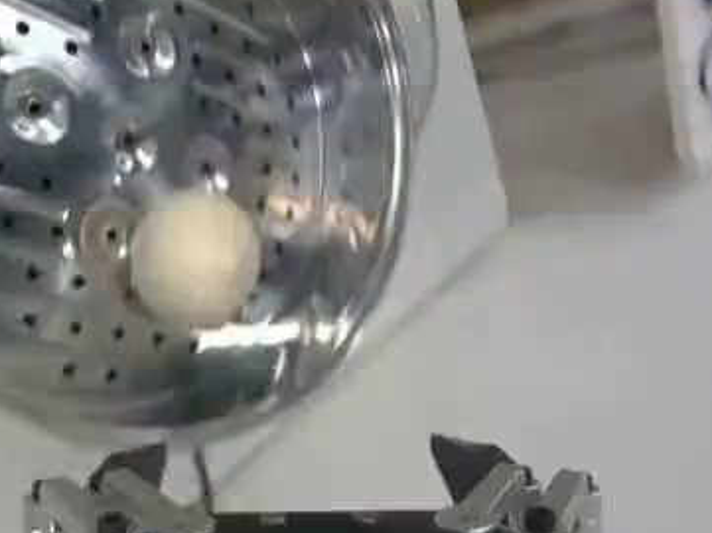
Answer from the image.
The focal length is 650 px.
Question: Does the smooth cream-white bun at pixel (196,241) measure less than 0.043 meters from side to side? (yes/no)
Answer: No

